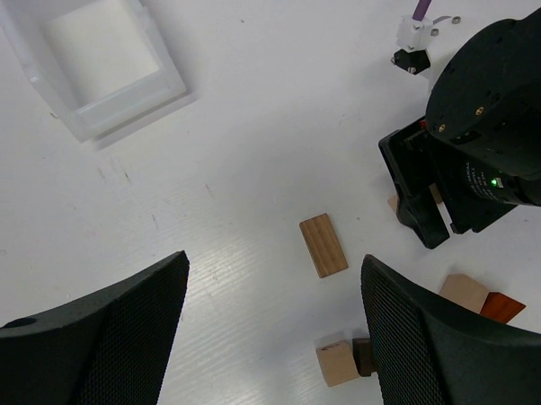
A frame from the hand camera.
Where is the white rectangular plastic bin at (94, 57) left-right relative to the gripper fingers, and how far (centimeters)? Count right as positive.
-21.6
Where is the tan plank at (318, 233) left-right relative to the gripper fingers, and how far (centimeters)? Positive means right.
+3.7
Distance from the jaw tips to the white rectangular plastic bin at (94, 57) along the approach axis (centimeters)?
30.7
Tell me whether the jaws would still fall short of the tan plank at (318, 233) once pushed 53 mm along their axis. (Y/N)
Y
